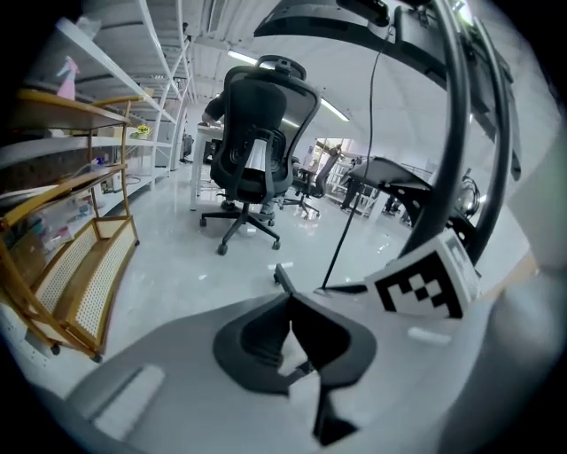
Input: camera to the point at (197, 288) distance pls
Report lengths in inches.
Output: Roughly 19.5 inches from the viewpoint.
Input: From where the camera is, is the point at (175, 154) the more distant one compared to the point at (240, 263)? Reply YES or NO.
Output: YES
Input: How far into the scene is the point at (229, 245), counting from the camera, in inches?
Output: 32.9 inches, roughly.
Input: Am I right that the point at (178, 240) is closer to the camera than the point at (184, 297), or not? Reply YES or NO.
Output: NO
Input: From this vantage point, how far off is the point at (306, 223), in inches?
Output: Close to 62.5 inches.
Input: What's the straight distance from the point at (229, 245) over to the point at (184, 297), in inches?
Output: The distance is about 17.2 inches.
